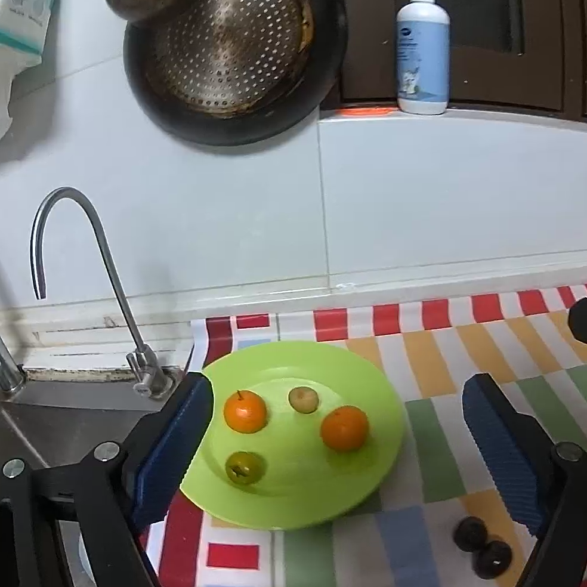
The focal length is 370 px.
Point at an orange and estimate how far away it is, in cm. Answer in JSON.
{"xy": [343, 430], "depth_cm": 27.9}
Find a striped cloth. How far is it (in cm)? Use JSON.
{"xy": [379, 578], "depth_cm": 19.3}
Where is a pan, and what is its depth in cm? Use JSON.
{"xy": [250, 58], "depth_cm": 28.1}
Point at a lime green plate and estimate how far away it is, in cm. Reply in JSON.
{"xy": [310, 484], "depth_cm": 26.3}
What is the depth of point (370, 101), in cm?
41.6
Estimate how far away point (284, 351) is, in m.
0.40
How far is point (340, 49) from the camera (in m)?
0.31
